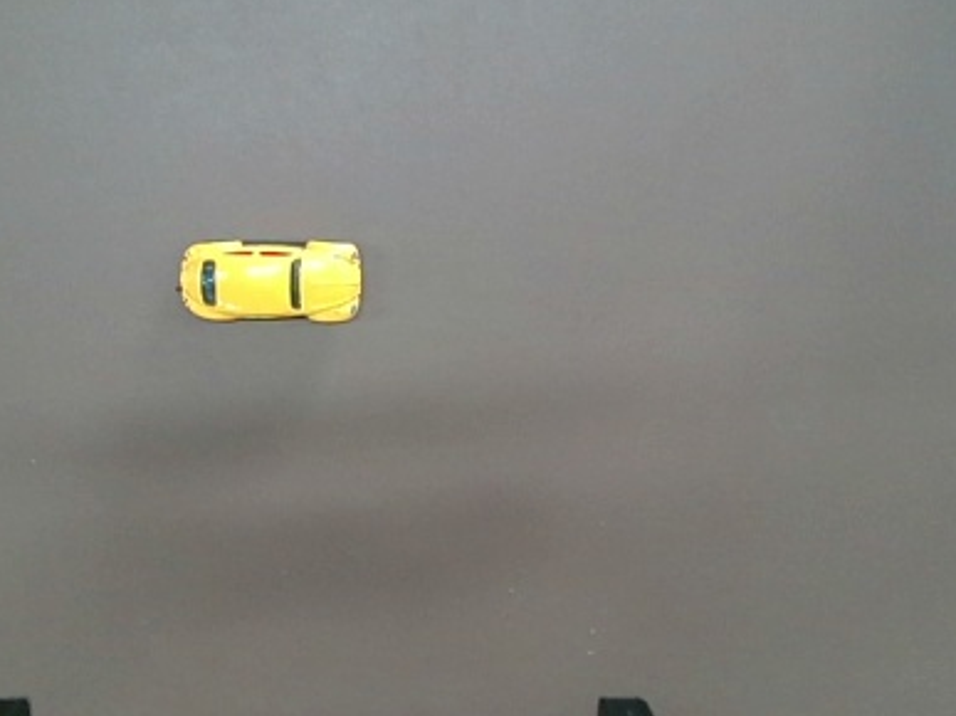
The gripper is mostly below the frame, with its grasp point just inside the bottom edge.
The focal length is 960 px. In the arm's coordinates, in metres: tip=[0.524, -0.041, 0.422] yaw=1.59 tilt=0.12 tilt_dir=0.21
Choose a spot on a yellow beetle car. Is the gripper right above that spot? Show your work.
Yellow beetle car: at (230, 280)
Where the gripper would land: (345, 318)
Offset right in the image: about -0.065 m
Offset up in the image: about 0.025 m
Image right, in the arm's axes = (cos(yaw), sin(yaw)) = (cos(1.59), sin(1.59)) = (-0.019, 1.000)
Image up, in the arm's axes = (-sin(yaw), cos(yaw)) = (-1.000, -0.019)
Move = offset right * image right + offset up * image up = -0.065 * (-0.019, 1.000) + 0.025 * (-1.000, -0.019) = (-0.024, -0.065) m
Target = tip + move = (0.524, -0.041) + (-0.024, -0.065) = (0.500, -0.106) m
Length of the move = sqrt((-0.024)^2 + (-0.065)^2) = 0.069 m
Lined up (within 0.02 m)? 0.069 >= 0.02, so no
